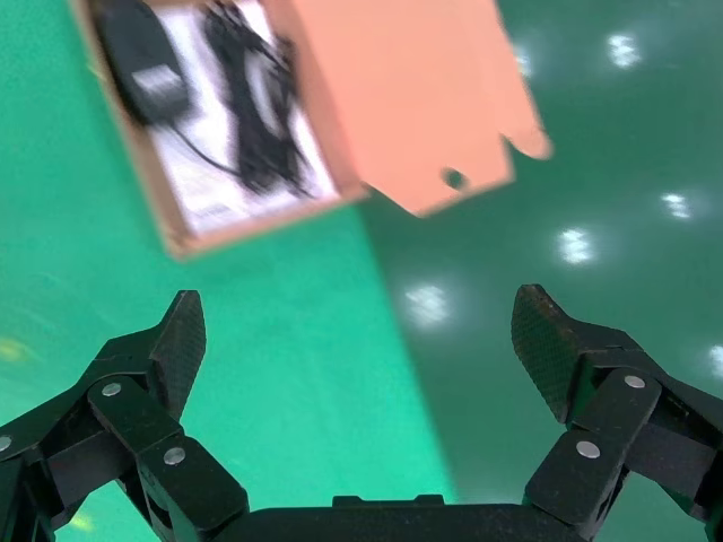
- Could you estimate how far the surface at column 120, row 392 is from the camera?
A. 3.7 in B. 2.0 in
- A.
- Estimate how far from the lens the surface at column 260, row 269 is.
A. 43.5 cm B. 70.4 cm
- A.
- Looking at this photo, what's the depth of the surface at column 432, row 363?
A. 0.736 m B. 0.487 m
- B.
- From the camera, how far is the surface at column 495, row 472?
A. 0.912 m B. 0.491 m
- B.
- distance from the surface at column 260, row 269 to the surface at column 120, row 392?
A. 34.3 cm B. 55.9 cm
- A.
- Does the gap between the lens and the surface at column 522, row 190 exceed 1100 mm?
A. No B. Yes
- A.
